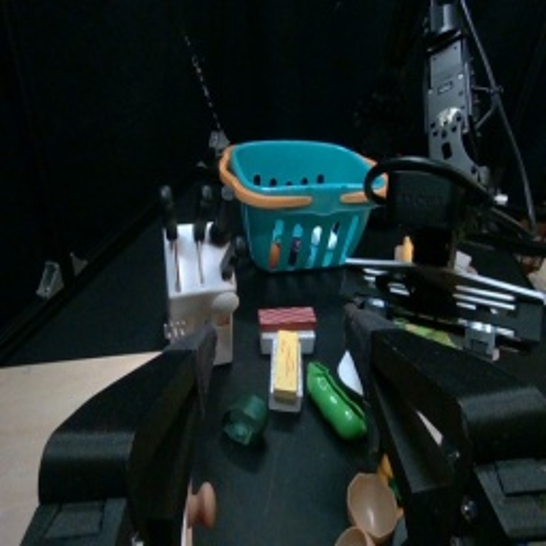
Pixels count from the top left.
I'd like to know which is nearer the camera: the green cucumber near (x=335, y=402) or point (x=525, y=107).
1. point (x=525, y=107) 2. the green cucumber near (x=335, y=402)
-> 2. the green cucumber near (x=335, y=402)
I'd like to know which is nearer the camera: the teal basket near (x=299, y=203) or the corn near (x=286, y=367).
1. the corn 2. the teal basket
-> 1. the corn
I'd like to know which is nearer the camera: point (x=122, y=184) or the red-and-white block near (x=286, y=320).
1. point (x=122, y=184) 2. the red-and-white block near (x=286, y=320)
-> 2. the red-and-white block near (x=286, y=320)
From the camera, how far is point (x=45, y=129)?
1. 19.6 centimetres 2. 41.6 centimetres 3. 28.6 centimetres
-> 2. 41.6 centimetres
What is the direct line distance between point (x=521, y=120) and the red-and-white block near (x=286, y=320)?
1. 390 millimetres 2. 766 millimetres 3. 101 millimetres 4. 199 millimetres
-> 2. 766 millimetres
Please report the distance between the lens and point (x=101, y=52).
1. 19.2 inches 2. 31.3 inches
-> 1. 19.2 inches
